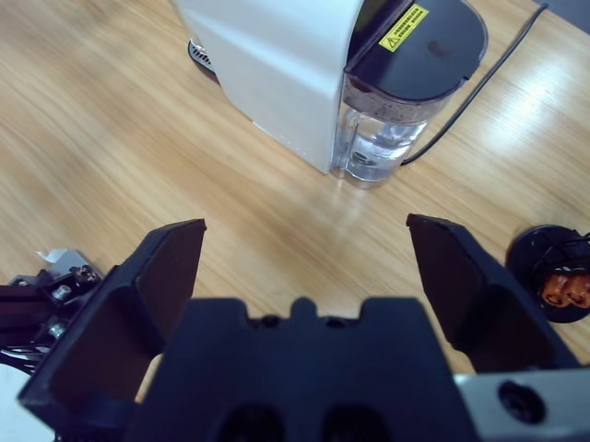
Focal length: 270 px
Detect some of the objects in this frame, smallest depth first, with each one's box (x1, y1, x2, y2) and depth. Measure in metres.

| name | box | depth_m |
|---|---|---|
| white coffee machine | [172, 0, 487, 188] | 0.194 |
| black wire basket | [506, 226, 590, 323] | 0.307 |

